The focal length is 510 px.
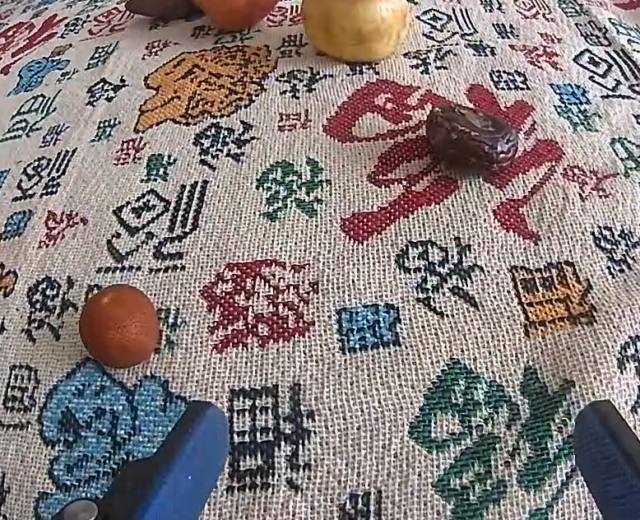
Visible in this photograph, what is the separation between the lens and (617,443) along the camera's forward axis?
0.081 metres

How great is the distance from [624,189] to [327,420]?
17.8cm

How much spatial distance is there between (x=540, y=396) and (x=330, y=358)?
0.078 meters

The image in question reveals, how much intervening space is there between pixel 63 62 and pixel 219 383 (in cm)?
33.3

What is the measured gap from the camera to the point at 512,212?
217 mm

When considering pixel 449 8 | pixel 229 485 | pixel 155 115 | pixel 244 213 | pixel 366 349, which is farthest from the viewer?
pixel 449 8

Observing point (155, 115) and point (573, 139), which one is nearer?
point (573, 139)

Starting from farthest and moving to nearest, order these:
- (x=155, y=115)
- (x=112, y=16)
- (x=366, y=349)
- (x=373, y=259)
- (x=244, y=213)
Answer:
1. (x=112, y=16)
2. (x=155, y=115)
3. (x=244, y=213)
4. (x=373, y=259)
5. (x=366, y=349)

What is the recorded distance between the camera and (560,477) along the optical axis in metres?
0.143

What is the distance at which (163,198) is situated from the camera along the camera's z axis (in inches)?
9.74

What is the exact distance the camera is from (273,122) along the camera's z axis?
0.903 ft

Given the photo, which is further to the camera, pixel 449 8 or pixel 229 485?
pixel 449 8

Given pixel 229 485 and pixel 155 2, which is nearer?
pixel 229 485

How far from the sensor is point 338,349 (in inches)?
7.34

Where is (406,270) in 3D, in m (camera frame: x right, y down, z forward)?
(0.035, 0.004, 0.204)

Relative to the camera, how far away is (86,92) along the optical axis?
1.063 ft

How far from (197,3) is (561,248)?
29.9cm

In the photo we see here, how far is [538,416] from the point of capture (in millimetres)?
158

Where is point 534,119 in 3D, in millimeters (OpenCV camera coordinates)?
(117, -79, 256)

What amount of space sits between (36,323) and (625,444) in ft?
0.760

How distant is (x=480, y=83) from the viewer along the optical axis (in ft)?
0.923

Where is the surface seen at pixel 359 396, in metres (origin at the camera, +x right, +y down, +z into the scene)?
(0.013, 0.047, 0.172)

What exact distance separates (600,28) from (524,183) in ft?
0.669
